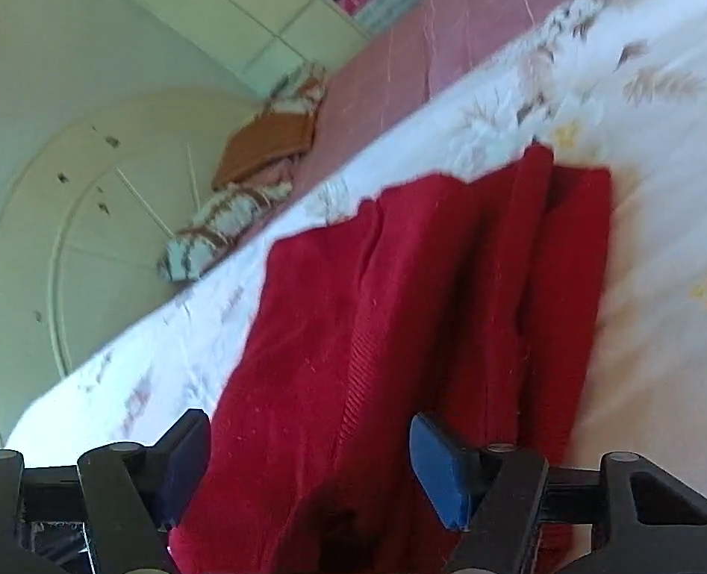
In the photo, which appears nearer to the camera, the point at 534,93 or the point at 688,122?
the point at 688,122

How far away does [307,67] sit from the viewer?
2302mm

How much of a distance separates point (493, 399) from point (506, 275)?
0.053 metres

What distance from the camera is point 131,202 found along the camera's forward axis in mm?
1622

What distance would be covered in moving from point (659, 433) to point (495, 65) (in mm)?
270

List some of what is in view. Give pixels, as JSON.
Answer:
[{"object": "red garment", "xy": [407, 308]}]

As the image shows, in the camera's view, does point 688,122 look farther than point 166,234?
No

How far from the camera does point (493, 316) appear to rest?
19.4 centimetres

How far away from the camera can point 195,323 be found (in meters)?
0.532

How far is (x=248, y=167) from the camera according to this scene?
1660 millimetres

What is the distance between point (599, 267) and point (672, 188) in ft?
0.146

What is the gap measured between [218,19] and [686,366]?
2513 millimetres

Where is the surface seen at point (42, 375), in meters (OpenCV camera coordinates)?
(-0.749, 0.216, 1.185)

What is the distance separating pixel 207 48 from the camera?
2340mm

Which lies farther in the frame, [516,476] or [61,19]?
[61,19]

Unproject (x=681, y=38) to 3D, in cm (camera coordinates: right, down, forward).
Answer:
(16.1, -11.9, 21.6)

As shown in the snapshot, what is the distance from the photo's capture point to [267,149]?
167.6 centimetres

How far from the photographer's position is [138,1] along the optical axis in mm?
2160
